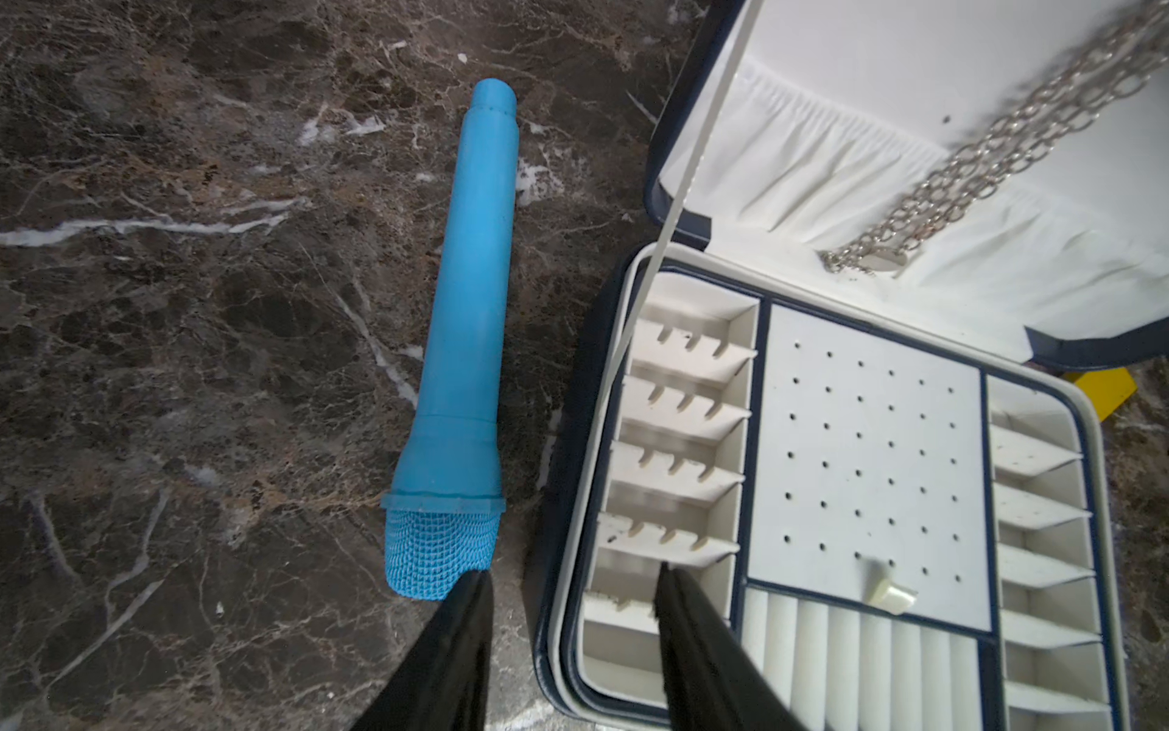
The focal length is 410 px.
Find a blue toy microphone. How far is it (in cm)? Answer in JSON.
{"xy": [444, 501], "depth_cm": 15.1}
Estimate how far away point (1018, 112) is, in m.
0.125
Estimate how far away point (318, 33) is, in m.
0.235
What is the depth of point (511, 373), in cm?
21.4
